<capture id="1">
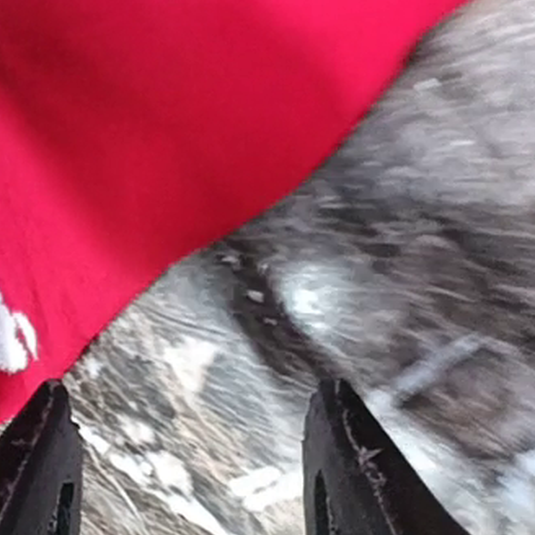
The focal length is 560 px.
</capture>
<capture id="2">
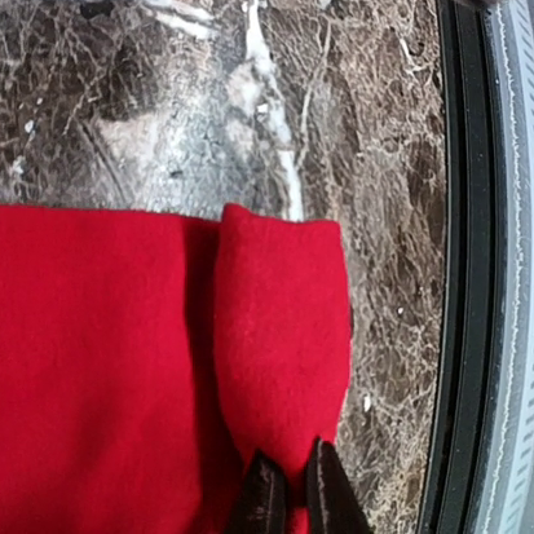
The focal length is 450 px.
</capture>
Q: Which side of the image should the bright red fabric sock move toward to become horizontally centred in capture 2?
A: Right
